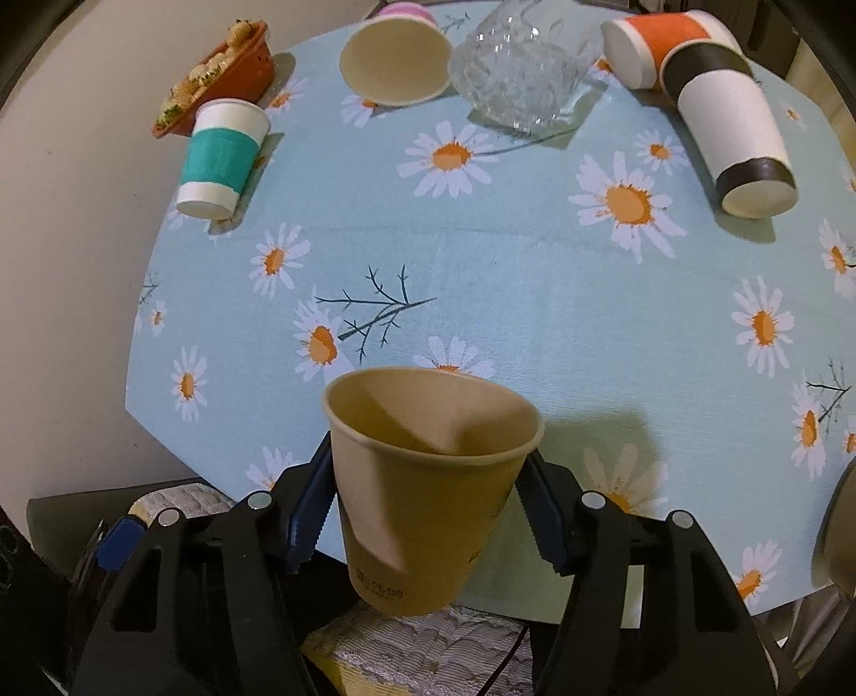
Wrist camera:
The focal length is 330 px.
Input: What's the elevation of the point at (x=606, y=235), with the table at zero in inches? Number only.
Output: 0.0
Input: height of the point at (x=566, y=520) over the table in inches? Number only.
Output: 2.8
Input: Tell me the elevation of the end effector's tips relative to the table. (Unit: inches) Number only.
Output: 1.1
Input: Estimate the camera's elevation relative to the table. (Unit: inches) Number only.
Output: 6.0
